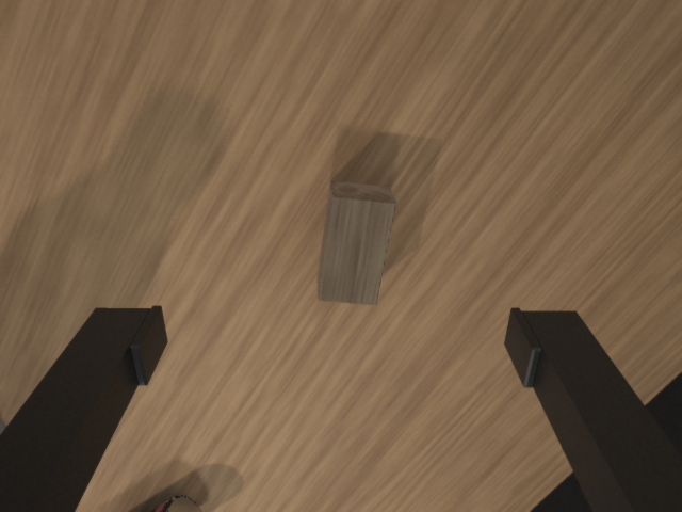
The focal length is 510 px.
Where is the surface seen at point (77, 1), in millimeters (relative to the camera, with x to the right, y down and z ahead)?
(-102, -99, 199)

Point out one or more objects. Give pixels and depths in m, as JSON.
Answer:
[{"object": "block", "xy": [355, 242], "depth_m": 0.228}]

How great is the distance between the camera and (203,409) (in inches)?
11.51

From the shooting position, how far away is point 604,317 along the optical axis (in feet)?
0.927

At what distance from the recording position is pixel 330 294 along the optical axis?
0.239m

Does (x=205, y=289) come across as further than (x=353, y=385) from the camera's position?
No

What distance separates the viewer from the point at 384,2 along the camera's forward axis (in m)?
0.206

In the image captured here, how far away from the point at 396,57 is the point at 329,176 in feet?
0.193

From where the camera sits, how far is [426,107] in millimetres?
226

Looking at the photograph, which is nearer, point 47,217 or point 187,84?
point 187,84

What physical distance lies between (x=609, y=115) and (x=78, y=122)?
0.769 ft

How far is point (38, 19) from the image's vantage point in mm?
201

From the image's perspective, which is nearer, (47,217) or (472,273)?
(47,217)

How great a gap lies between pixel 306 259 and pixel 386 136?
0.072 metres

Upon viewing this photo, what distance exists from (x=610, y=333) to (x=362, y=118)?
18.6 cm

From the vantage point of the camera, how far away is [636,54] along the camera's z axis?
0.727 feet

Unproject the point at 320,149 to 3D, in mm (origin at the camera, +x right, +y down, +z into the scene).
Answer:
(-9, -48, 231)

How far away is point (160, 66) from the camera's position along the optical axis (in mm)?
211
